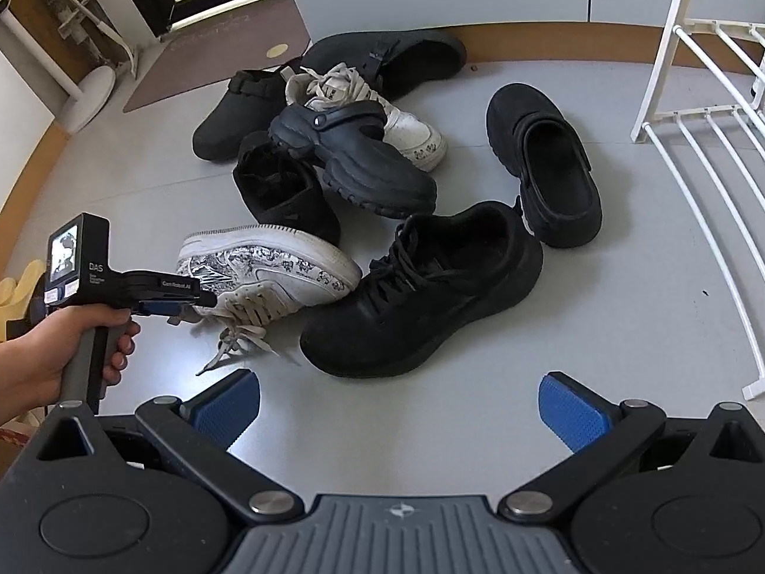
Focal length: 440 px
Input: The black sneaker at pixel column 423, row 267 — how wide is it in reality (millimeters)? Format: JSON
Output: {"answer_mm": 115}
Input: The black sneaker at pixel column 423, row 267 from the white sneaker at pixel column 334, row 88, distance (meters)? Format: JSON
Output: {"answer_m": 0.34}
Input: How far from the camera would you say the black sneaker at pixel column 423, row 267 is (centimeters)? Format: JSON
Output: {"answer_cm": 46}
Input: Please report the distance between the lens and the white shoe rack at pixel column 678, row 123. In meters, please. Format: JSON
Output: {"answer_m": 0.54}
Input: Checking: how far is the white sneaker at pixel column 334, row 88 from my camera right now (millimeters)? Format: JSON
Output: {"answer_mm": 619}
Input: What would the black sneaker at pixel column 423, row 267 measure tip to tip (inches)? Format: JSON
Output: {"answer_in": 11}
